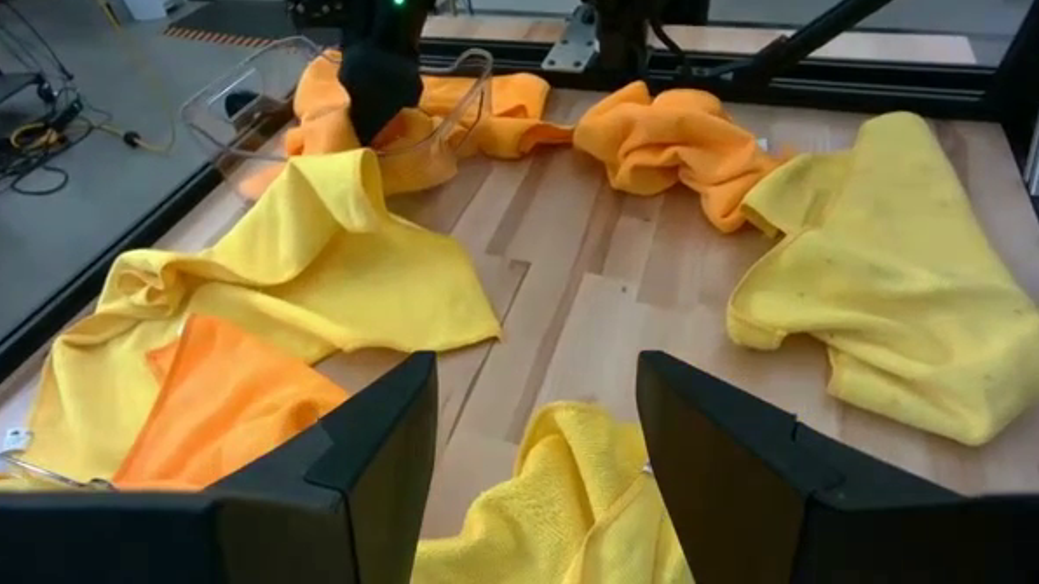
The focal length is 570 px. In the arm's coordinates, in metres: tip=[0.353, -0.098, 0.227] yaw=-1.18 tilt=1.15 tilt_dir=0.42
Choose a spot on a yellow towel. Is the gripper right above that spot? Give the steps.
Yellow towel: at (884, 278)
Spot straight below the gripper: below the picture
Error right in the picture ~ 0.235 m
Error up in the picture ~ 0.195 m
Picture right, in the arm's axes = (cos(yaw), sin(yaw)) = (cos(-1.18), sin(-1.18)) = (0.381, -0.925)
Picture up, in the arm's axes = (-sin(yaw), cos(yaw)) = (0.925, 0.381)
Move = error right * picture right + error up * picture up = 0.235 * (0.381, -0.925) + 0.195 * (0.925, 0.381) = (0.270, -0.143) m
Target = tip + move = (0.353, -0.098) + (0.270, -0.143) = (0.623, -0.241) m
Length of the move = sqrt(0.270**2 + (-0.143)**2) = 0.306 m
Lined up (within 0.02 m)? 0.306 >= 0.02, so no
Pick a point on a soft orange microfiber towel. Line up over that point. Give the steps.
Soft orange microfiber towel: at (666, 140)
Spot straight below the gripper: below the picture
Error right in the picture ~ 0.127 m
Error up in the picture ~ 0.350 m
Picture right, in the arm's axes = (cos(yaw), sin(yaw)) = (cos(-1.18), sin(-1.18)) = (0.381, -0.925)
Picture up, in the arm's axes = (-sin(yaw), cos(yaw)) = (0.925, 0.381)
Move = error right * picture right + error up * picture up = 0.127 * (0.381, -0.925) + 0.350 * (0.925, 0.381) = (0.372, 0.016) m
Target = tip + move = (0.353, -0.098) + (0.372, 0.016) = (0.725, -0.082) m
Length of the move = sqrt(0.372**2 + 0.016**2) = 0.372 m
Lined up already (within 0.02 m)? 0.372 >= 0.02, so no
